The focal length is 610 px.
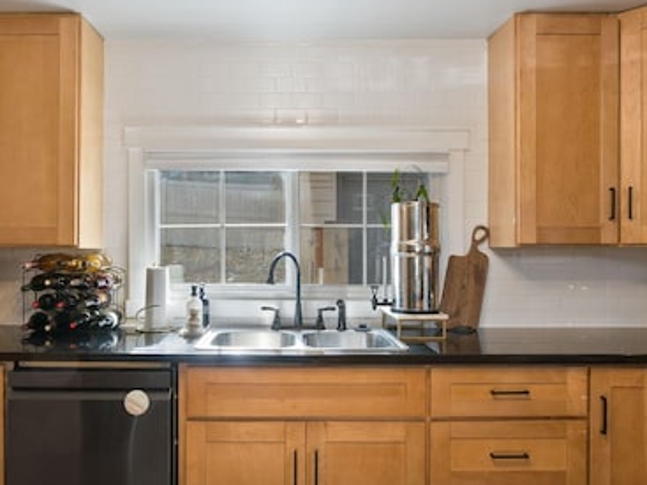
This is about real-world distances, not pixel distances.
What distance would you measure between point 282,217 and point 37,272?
3.90ft

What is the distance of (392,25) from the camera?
2.72 metres

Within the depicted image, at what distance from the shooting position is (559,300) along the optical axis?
2.95m

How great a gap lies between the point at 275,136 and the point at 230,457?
1.46 metres

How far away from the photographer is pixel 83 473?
2110mm

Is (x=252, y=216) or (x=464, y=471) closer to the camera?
(x=464, y=471)

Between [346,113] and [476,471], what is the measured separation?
1661 millimetres

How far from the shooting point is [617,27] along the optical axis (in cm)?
258

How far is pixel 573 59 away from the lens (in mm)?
2593

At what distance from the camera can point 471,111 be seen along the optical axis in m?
2.93

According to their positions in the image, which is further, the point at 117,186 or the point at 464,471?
the point at 117,186

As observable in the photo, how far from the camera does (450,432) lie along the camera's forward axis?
222 cm

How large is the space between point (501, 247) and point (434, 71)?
2.93ft

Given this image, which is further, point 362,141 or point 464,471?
point 362,141

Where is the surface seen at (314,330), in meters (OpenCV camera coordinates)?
(-0.04, 0.40, 2.78)

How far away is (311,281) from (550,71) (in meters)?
1.43

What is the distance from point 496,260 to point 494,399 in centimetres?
88

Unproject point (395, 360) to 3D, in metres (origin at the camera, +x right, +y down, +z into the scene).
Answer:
(0.26, 0.43, 2.21)

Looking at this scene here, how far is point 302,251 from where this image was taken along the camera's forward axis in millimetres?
3020

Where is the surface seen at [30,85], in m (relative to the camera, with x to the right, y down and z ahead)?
(-1.23, -0.66, 2.49)

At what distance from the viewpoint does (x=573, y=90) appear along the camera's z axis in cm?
260
